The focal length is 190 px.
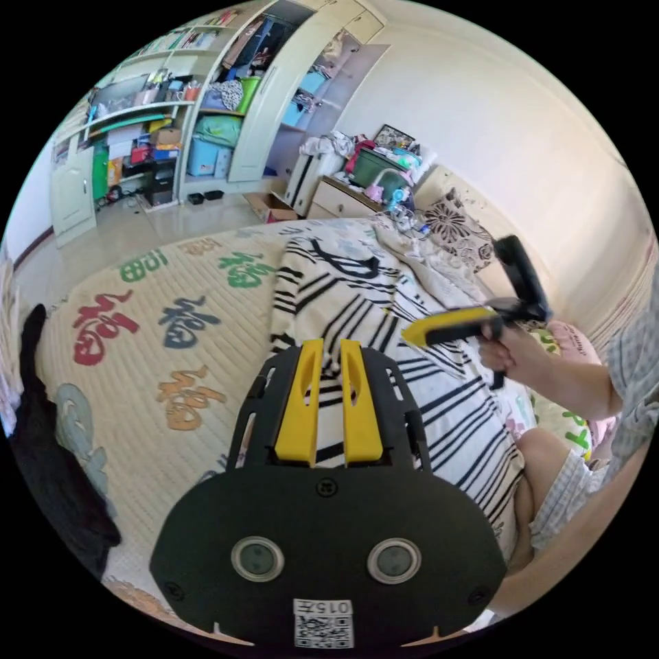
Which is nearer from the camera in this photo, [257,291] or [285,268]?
[257,291]

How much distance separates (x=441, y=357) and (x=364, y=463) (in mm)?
434

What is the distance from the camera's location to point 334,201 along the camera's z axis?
124.3 cm

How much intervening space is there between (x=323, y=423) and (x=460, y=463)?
27.5 centimetres

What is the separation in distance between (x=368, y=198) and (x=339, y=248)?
102.8 cm

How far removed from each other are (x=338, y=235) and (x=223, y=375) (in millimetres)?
577

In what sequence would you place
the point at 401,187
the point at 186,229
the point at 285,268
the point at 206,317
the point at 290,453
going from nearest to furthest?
1. the point at 290,453
2. the point at 206,317
3. the point at 285,268
4. the point at 186,229
5. the point at 401,187

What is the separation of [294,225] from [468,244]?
1.27 meters

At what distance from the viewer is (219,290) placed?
27.0 centimetres

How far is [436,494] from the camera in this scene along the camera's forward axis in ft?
0.13

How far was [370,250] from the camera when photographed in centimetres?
63.3

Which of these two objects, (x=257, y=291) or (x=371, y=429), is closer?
(x=371, y=429)

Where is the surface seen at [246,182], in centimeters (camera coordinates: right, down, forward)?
(-89.5, -159.7, 150.5)

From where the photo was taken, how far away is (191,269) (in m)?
0.27

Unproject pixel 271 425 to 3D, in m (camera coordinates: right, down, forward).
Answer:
(-0.024, 0.035, 0.069)

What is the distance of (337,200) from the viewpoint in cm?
123.0

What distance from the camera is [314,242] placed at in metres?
0.50

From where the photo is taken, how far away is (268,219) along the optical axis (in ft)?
4.36

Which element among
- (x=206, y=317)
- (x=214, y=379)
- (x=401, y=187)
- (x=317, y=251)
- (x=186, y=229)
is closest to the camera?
(x=214, y=379)

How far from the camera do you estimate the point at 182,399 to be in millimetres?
162

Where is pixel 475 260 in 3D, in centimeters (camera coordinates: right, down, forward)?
(106.2, -56.1, 112.7)

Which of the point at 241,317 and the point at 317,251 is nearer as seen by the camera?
the point at 241,317

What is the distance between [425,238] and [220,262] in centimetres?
121.4
